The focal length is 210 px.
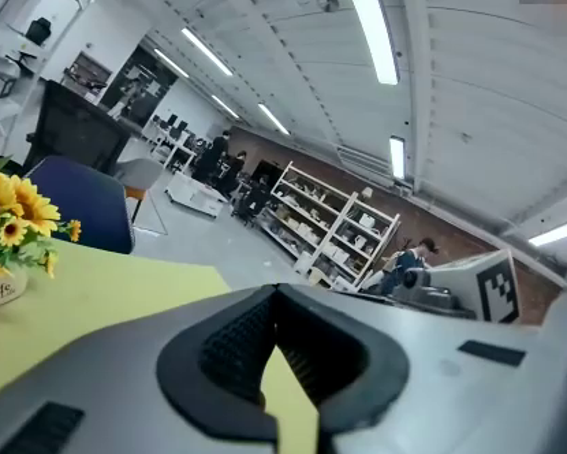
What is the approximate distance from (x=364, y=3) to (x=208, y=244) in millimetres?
3025

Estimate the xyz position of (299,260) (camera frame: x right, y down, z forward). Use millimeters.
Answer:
(326, 670, 4170)

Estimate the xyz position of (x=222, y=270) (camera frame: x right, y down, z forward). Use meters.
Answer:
(-0.722, 0.528, 2.427)

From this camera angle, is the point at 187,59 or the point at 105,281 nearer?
the point at 105,281

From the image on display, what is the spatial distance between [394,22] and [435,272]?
2.152m

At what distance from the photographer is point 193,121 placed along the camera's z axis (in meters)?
3.851

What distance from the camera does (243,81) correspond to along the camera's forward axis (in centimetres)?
373.5

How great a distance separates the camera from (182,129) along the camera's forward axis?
3.670 m

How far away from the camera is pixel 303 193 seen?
4.541m

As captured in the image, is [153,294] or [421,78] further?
[421,78]

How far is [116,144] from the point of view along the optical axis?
721 millimetres

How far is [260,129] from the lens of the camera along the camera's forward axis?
173.67 inches

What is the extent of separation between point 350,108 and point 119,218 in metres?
3.365

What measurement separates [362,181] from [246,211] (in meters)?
2.595

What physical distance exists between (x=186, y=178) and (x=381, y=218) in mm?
3663

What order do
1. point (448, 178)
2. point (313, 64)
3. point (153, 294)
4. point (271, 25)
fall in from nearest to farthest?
point (153, 294)
point (271, 25)
point (313, 64)
point (448, 178)

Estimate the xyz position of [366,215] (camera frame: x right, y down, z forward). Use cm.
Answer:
(166.9, -19.7, 402.9)

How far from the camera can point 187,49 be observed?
3154 mm

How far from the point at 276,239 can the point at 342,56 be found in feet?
11.807

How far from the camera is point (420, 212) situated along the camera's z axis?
3730 mm

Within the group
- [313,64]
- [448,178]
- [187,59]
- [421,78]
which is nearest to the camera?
[421,78]

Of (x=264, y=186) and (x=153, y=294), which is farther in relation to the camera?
(x=264, y=186)

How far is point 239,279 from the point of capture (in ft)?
8.178
